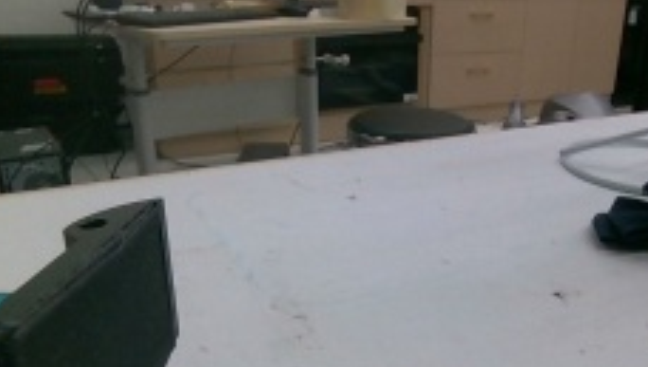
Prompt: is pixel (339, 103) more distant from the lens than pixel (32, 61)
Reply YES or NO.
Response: YES

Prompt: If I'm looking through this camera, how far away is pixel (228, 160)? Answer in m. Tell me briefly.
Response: 2.66 m.

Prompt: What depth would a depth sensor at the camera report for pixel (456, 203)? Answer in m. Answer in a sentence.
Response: It's roughly 0.38 m from the lens.

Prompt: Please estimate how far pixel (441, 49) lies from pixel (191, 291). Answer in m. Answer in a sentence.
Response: It's about 2.85 m.

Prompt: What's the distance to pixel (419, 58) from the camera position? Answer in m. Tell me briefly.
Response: Looks like 2.96 m.

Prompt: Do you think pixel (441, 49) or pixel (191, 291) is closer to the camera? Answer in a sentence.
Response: Pretty sure it's pixel (191, 291).

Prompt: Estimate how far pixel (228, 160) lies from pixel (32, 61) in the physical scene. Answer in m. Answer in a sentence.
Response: My estimate is 0.82 m.

